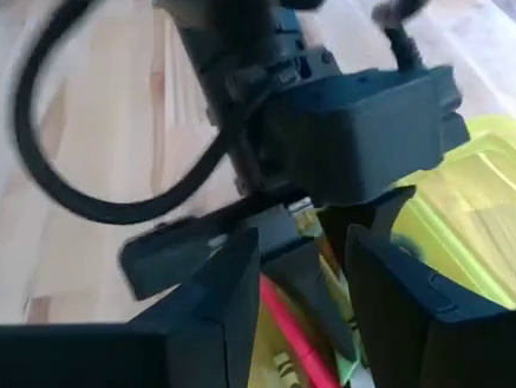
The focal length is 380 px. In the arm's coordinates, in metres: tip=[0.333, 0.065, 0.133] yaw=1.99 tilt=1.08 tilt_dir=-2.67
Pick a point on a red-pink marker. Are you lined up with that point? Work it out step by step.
Red-pink marker: at (286, 331)
Where the gripper would land if lowered straight down: (306, 368)
Error right in the picture ≈ -0.010 m
Error up in the picture ≈ 0.020 m
Picture right, in the arm's axes = (cos(yaw), sin(yaw)) = (cos(1.99), sin(1.99)) = (-0.407, 0.913)
Picture up, in the arm's axes = (-sin(yaw), cos(yaw)) = (-0.913, -0.407)
Move = error right · picture right + error up · picture up = -0.010 · (-0.407, 0.913) + 0.020 · (-0.913, -0.407) = (-0.014, -0.017) m
New position = tip + move = (0.333, 0.065) + (-0.014, -0.017) = (0.319, 0.048) m
Distance to move = √((-0.014)² + (-0.017)²) = 0.022 m
Lined up (within 0.02 m)? 0.022 ≥ 0.02, so no
